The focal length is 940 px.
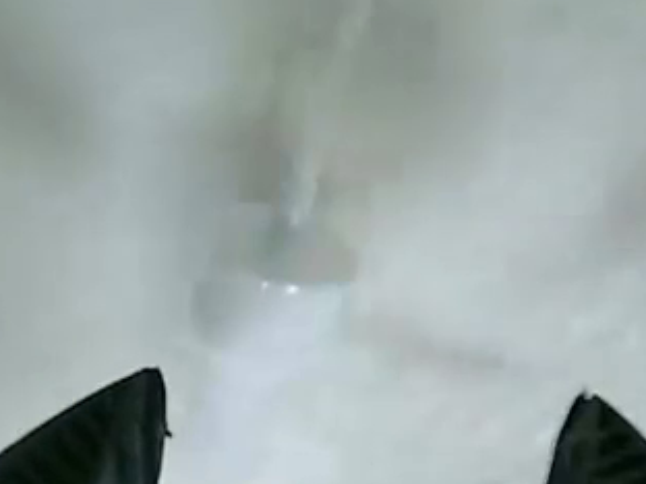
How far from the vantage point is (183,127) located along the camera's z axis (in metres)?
0.148

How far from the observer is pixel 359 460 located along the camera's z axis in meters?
0.181

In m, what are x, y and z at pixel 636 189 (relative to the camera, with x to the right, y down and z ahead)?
(0.052, -0.009, 0.167)

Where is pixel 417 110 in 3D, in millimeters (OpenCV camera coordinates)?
(15, -21, 154)

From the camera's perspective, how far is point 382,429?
0.179 meters

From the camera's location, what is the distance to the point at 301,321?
16.7 cm

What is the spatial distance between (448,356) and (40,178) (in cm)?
7.9

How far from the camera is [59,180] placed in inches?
5.84

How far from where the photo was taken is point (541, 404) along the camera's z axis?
181 mm

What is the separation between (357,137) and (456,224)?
0.024 metres

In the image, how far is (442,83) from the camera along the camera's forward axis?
0.153m

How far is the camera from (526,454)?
0.610 ft

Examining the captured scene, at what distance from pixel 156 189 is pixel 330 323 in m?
0.040

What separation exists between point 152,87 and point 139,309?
0.040m

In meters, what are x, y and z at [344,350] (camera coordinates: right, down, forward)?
(0.004, 0.020, 0.171)

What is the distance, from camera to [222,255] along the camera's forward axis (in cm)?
15.9

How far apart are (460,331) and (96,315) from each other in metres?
0.065

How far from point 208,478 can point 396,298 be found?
50 mm
